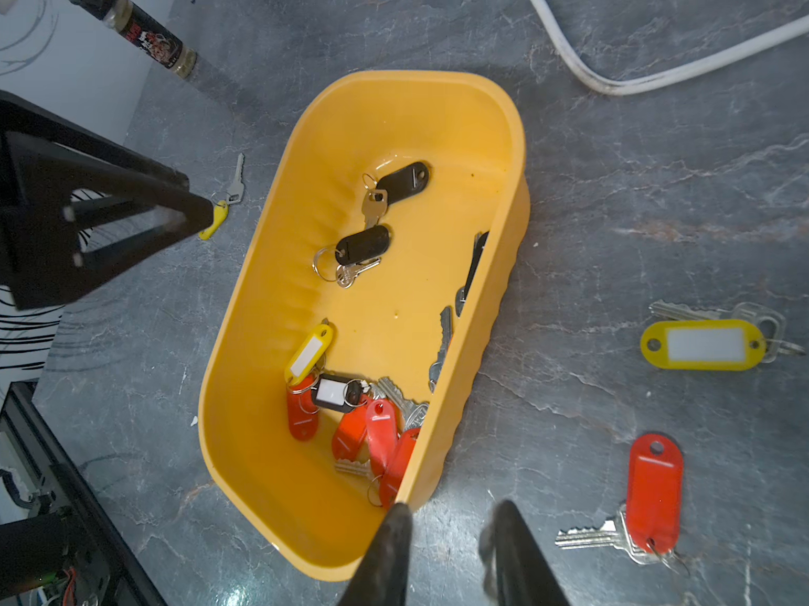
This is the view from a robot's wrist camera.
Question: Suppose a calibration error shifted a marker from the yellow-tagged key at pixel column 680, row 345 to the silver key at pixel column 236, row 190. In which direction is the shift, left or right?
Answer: left

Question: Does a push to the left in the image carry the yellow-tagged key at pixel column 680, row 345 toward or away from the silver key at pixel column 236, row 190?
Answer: toward

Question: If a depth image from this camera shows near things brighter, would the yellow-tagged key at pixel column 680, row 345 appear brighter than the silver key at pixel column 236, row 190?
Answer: yes

